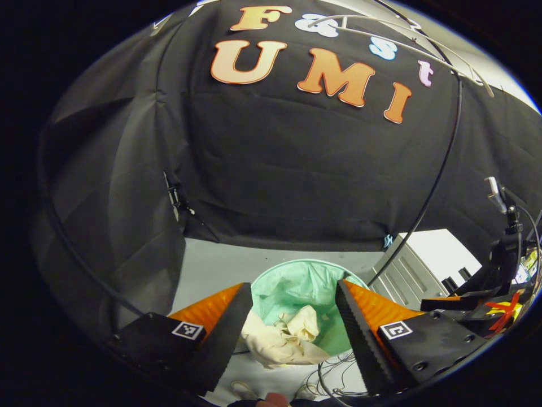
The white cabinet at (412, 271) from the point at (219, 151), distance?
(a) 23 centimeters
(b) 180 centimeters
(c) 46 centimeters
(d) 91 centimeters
(d)

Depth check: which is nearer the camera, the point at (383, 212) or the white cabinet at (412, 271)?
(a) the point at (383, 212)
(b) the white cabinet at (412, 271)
(b)

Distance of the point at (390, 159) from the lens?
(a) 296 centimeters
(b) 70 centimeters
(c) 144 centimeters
(b)

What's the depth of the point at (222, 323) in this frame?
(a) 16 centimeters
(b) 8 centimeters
(b)

